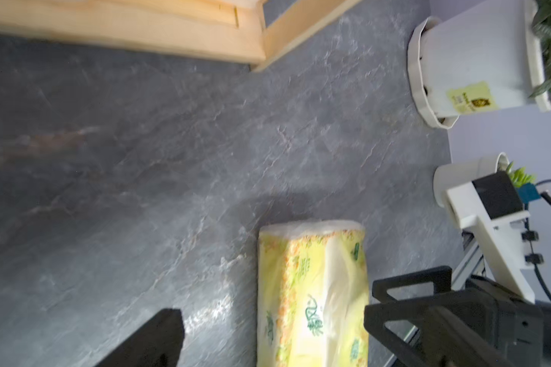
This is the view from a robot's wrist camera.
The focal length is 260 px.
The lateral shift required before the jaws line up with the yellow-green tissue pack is 1cm right.
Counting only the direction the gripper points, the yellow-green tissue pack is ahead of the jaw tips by 7cm.
